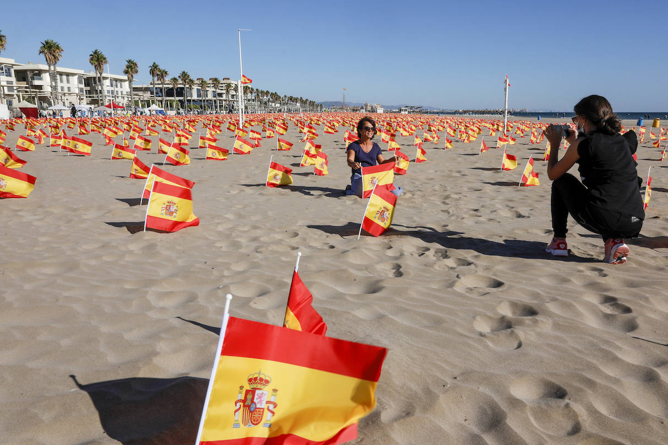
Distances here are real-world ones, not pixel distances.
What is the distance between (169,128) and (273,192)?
2166cm

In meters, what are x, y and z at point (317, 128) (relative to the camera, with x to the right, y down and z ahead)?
(-1.14, -6.56, 33.02)

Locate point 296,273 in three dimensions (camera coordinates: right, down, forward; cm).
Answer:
(-17, 23, 217)

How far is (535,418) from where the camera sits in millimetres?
1987

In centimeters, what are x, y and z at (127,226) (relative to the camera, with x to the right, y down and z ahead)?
(-259, 5, 595)

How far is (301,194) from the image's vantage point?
27.6ft

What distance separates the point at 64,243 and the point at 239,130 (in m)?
17.2

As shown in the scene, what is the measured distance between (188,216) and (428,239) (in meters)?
2.88

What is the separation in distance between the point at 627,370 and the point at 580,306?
841mm

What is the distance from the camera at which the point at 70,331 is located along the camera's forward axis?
2.92m

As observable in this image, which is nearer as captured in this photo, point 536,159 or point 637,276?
point 637,276

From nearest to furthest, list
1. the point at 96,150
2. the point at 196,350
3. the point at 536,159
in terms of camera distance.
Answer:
the point at 196,350, the point at 536,159, the point at 96,150

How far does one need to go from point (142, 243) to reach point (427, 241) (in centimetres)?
307

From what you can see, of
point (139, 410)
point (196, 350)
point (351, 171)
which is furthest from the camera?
point (351, 171)

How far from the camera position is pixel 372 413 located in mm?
2080

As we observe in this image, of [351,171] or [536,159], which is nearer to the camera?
[351,171]

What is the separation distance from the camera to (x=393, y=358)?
99.8 inches

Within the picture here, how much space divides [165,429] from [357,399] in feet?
2.84

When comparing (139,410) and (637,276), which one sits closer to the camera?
(139,410)

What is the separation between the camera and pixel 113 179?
407 inches

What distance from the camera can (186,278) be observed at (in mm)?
3948

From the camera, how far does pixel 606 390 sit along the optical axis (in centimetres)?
217

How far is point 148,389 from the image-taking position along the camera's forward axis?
7.44ft
